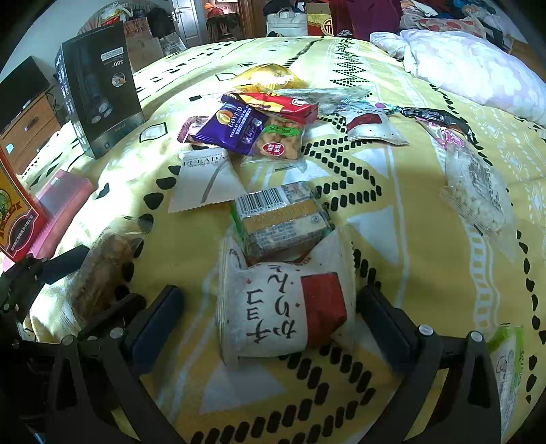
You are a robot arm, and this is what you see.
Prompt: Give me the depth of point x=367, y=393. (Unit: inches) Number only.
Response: 2.4

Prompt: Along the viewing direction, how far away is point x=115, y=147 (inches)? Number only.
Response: 7.9

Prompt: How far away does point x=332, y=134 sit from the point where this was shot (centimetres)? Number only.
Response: 17.7

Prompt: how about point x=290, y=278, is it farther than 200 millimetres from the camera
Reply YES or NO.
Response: NO

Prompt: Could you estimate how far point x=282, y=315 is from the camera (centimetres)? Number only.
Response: 6.7

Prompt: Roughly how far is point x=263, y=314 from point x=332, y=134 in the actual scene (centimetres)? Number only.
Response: 17.0

